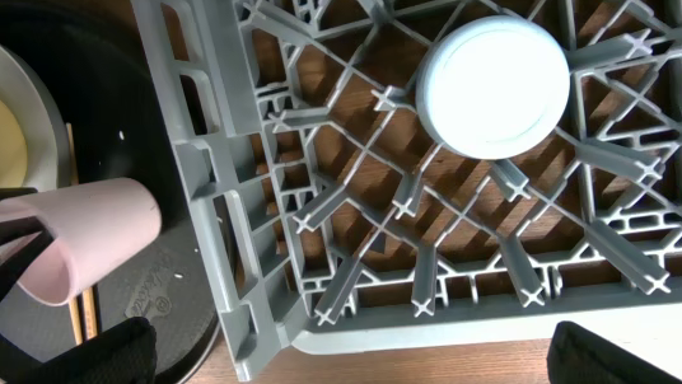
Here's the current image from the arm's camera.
**Question:** Distance from the point at (x=96, y=247) to the point at (x=218, y=368)? In inches, please. Round it.
**Answer:** 6in

**Question:** Could you estimate how far the point at (x=523, y=69) is from the camera? In inches, please. Round it.
**Answer:** 7in

**Question:** How far does the camera sit from the point at (x=219, y=190)? In inches, please. Round it.
**Answer:** 9in

**Question:** what depth is the point at (x=218, y=368) at
In inches, please. Round it.
**Answer:** 14in

**Question:** Would you say the point at (x=364, y=55) sits under 5.9in away from the camera?
**Answer:** No

**Question:** Guess how far the point at (x=96, y=247) is from the lens. In inches, please. Round it.
**Answer:** 11in

**Question:** Find the real distance, not the image one, between the point at (x=443, y=266) and the point at (x=219, y=190). In inches, please. Round it.
**Answer:** 6in

